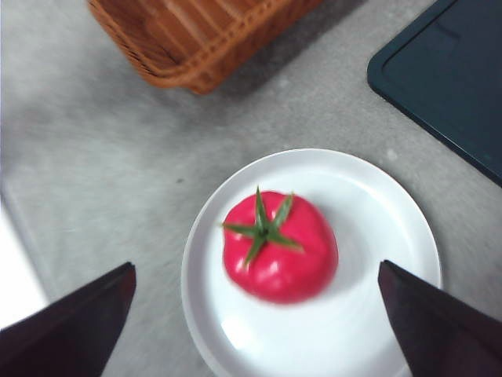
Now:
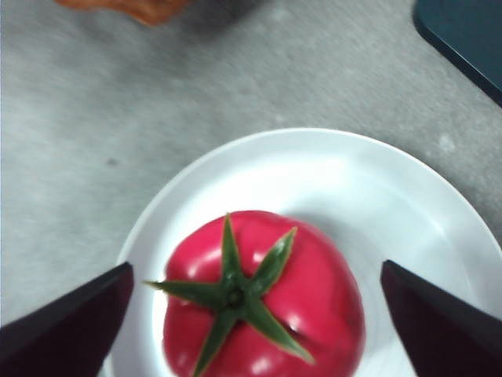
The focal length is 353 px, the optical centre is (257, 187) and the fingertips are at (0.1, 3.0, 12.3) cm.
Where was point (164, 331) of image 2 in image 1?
[224, 252]
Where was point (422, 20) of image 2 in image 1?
[372, 80]
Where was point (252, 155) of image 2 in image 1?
[269, 167]
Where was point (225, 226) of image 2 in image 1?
[257, 197]
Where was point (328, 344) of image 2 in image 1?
[313, 249]
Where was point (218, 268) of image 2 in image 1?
[253, 217]
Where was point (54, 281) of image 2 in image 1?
[144, 258]
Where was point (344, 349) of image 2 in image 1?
[323, 253]
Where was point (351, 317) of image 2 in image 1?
[325, 238]
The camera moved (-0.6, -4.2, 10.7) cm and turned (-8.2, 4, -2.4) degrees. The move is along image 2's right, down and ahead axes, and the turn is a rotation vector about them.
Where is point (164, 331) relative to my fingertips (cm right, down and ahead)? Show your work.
In image 1: (224, 252)
Lens distortion: small
Without the rotation = (224, 252) rotated by (8.2, -4, 2.4) degrees = (198, 199)
Parallax in y = 199 − 331 = -132 px
Pixels from centre = 199 − 187 = 12 px
Depth = (focal length × move down − pixels from centre × move ahead) ÷ parallax = (353 × (-4.2) − 12 × 10.7) ÷ (-132) = (-1482.6 − 128.4) ÷ (-132) = -1611 ÷ (-132) = 12.2 cm
Right of the camera = (x − centre x) × depth ÷ focal length = (164 − 257) × 12.2 ÷ 353 = -3.2 cm
Down from the camera = (y − centre y) × depth ÷ focal length = (331 − 187) × 12.2 ÷ 353 = 5.0 cm
From the fingertips = (right, down, depth) − fingertips = (-3.2, 5.0, 12.2) − (0.1, 3.0, 12.3) = (-3.3, 2.0, -0.1) cm
Between the fingers? no
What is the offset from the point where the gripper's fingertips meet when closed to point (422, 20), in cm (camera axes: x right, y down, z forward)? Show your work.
In image 1: (372, 80)
Lens distortion: small
Without the rotation = (372, 80) rotated by (8.2, -4, 2.4) degrees = (356, 30)
Parallax in x = 356 − 422 = -66 px
Pixels from centre = 356 − 257 = 99 px
Depth = (focal length × move right − pixels from centre × move ahead) ÷ parallax = (353 × (-0.6) − 99 × 10.7) ÷ (-66) = (-211.8 − 1059.3) ÷ (-66) = -1271.1 ÷ (-66) = 19.3 cm
Right of the camera = (x − centre x) × depth ÷ focal length = (422 − 257) × 19.3 ÷ 353 = 9.0 cm
Down from the camera = (y − centre y) × depth ÷ focal length = (20 − 187) × 19.3 ÷ 353 = -9.1 cm
From the fingertips = (right, down, depth) − fingertips = (9.0, -9.1, 19.3) − (0.1, 3.0, 12.3) = (8.9, -12.1, 7.0) cm
Between the fingers? no
